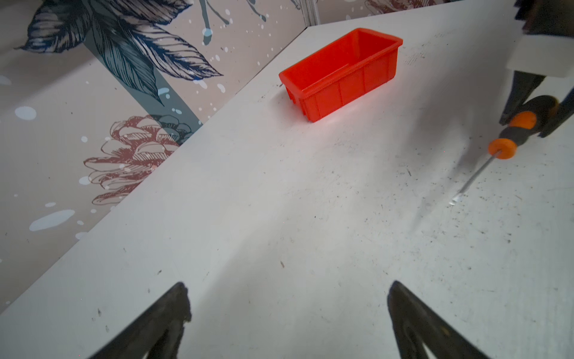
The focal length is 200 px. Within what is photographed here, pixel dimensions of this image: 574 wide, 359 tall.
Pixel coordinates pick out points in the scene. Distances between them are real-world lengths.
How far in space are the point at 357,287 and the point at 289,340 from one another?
0.081m

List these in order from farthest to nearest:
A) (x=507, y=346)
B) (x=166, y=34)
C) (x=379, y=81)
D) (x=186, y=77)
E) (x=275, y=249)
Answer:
1. (x=186, y=77)
2. (x=166, y=34)
3. (x=379, y=81)
4. (x=275, y=249)
5. (x=507, y=346)

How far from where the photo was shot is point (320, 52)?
424 millimetres

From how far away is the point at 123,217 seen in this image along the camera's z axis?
1.349 ft

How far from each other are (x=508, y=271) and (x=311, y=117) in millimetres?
301

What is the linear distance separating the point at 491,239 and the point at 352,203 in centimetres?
12.8

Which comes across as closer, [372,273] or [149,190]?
[372,273]

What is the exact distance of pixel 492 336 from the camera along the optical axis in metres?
0.149

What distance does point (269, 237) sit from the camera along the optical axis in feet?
0.869

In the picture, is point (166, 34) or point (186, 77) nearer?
point (166, 34)

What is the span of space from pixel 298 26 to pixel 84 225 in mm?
862

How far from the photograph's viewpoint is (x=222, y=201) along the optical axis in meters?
0.339

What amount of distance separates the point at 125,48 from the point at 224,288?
51.0 cm

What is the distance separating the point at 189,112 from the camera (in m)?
0.558

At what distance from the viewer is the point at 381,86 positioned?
1.235ft

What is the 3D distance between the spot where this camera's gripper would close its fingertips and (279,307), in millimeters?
141

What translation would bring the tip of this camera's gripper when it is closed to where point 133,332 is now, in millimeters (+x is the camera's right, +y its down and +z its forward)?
(-50, -2, -28)

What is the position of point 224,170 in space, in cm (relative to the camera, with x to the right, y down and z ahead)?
(-11.7, -1.0, 38.8)

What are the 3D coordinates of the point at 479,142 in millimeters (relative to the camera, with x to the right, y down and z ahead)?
(235, -37, 242)

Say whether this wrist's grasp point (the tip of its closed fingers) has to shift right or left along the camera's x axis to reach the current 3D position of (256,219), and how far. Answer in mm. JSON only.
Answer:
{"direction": "left", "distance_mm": 40}

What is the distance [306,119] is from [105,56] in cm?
43.5

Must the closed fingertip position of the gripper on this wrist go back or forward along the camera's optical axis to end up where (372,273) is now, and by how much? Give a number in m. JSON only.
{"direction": "forward", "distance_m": 0.106}

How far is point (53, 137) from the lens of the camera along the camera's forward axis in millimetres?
390

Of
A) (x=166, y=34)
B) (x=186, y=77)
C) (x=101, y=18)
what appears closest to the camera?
(x=101, y=18)

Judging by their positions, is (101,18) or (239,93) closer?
(101,18)

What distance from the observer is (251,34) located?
635 millimetres

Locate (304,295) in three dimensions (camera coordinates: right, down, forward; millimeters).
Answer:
(20, 117, 209)
